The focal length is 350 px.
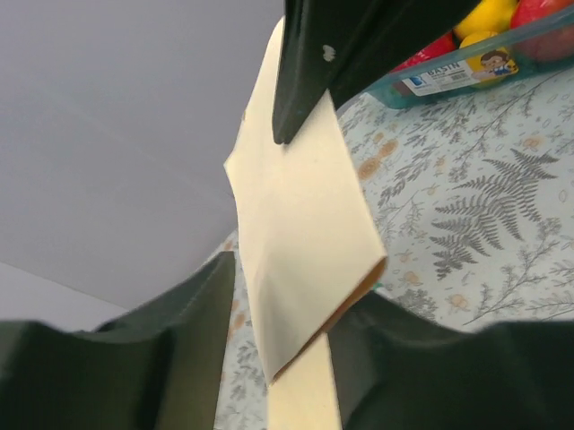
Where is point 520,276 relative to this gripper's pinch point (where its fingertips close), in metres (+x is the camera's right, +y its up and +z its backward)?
(0.208, -0.032, -0.149)

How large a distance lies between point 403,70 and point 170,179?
1.549 ft

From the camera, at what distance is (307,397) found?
1.321 ft

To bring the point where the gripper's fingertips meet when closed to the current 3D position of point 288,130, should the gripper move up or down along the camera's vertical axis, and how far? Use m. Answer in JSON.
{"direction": "up", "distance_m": 0.050}

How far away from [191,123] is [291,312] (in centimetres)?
58.6

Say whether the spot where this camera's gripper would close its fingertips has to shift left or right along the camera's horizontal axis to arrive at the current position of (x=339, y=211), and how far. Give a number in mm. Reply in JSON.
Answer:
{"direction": "right", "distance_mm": 19}

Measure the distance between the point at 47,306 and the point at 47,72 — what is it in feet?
1.545

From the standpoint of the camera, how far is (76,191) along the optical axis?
2.244ft

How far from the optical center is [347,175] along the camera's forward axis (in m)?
0.103

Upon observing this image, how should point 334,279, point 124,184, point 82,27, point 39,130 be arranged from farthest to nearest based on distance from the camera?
point 124,184 → point 39,130 → point 82,27 → point 334,279

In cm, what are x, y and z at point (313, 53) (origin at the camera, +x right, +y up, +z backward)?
(1.0, 4.7, -10.0)

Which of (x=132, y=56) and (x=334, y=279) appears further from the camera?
(x=132, y=56)

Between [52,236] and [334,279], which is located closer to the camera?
[334,279]

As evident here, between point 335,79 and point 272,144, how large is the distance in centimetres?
5.1

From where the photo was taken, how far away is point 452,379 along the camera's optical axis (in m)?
0.051

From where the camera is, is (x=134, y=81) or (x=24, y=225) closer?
(x=134, y=81)

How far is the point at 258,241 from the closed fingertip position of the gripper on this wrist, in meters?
0.019

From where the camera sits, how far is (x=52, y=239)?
0.732 metres

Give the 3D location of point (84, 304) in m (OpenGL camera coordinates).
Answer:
(-0.447, -0.197, -0.799)

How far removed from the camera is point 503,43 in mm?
334

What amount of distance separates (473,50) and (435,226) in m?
0.186

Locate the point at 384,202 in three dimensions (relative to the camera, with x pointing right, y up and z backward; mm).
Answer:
(138, 20, -466)

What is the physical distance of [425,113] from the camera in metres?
0.493

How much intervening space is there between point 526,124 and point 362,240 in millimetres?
375

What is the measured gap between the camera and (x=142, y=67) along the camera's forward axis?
58.6cm

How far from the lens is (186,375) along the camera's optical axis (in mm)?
92

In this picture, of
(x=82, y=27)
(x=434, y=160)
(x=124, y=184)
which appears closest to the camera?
(x=434, y=160)
